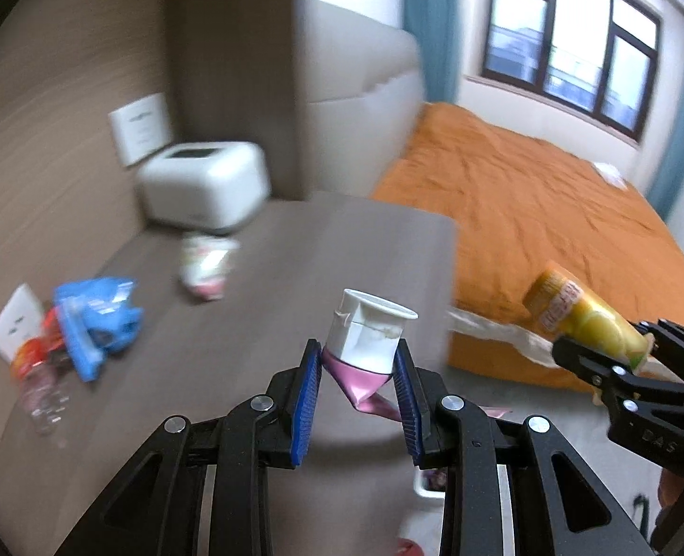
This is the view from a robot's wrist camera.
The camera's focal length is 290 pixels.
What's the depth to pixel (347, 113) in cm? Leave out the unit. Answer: 56.0
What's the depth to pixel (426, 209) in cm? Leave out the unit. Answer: 84.5
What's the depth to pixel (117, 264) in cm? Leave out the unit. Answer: 31.3
